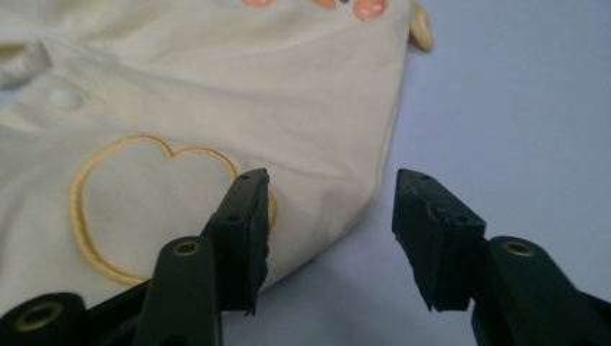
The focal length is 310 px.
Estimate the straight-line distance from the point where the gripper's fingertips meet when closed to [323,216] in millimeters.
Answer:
23

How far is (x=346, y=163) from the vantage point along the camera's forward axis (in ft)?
0.52

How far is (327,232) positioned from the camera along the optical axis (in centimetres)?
13.5

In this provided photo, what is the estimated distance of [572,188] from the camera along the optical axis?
168 mm

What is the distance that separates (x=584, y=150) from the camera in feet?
0.61

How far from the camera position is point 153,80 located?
17.6 centimetres

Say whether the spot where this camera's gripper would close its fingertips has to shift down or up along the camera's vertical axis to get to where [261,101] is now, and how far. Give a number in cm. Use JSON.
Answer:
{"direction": "up", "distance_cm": 4.6}

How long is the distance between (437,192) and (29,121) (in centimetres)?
18.3

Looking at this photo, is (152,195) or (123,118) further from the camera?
(123,118)

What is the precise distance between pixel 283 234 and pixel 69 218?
0.259ft

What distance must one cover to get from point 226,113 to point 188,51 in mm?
53

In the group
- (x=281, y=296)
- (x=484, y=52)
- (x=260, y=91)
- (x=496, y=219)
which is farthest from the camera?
(x=484, y=52)

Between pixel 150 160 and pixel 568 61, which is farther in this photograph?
pixel 568 61

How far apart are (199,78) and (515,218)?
184 mm

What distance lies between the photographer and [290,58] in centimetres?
19.1

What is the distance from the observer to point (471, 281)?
0.235ft

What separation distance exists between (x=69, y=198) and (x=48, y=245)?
1.9 centimetres

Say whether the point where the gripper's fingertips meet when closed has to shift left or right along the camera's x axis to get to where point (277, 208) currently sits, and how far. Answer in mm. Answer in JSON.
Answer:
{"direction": "left", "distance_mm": 20}

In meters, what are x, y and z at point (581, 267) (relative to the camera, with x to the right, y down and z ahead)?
(0.126, 0.043, 0.142)

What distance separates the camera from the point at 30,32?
0.597 feet

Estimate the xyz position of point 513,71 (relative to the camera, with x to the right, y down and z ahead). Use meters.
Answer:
(0.150, -0.073, 0.224)

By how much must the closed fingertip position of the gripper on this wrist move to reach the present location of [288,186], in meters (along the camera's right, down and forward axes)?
(-0.016, 0.000, 0.028)

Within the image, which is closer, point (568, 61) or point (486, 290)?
point (486, 290)

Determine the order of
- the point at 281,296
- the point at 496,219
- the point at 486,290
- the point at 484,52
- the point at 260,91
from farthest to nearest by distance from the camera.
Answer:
the point at 484,52 > the point at 260,91 > the point at 496,219 > the point at 281,296 > the point at 486,290

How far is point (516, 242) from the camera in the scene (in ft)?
0.22

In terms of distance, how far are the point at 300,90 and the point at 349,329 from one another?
0.413 ft

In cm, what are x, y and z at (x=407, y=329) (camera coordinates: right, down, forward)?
(4.0, 6.1, 12.2)
